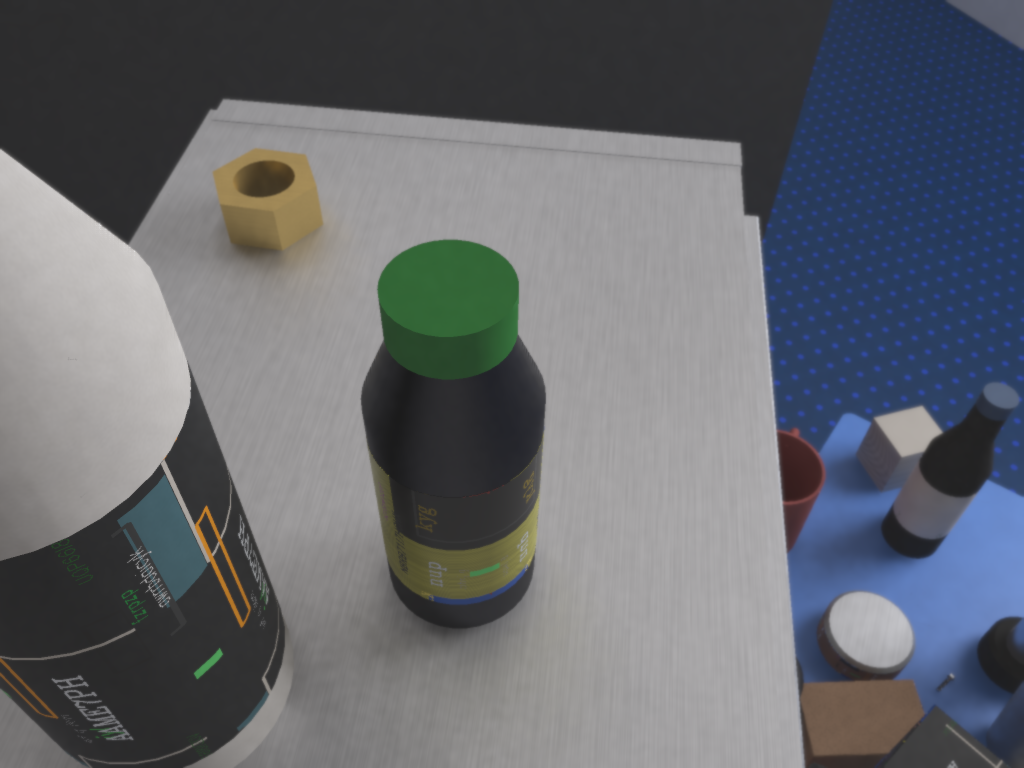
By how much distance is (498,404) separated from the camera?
20.2 cm

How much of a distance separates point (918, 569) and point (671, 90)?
574mm

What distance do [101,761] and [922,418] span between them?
3.119ft

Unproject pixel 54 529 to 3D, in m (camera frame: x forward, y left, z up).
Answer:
(0.146, 0.074, -0.023)

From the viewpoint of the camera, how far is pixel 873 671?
840mm

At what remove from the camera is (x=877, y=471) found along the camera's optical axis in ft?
3.30

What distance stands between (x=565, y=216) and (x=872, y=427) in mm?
724

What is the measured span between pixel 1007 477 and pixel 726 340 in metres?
2.04

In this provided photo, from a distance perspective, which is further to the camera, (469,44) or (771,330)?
(771,330)

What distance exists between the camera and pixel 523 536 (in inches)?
9.59

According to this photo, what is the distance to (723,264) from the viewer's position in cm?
37.1

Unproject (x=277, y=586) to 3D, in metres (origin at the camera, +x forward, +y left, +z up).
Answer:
(0.273, 0.070, -0.061)

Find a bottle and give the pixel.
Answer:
(948, 476)

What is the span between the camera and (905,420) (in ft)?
3.25

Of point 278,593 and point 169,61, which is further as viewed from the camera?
point 169,61

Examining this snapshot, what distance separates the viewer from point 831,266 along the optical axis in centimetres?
253.3

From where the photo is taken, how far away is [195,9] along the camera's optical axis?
74.3 cm

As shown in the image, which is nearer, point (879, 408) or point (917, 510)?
point (917, 510)

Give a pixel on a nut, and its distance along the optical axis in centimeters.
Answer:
(271,213), 35.8 centimeters
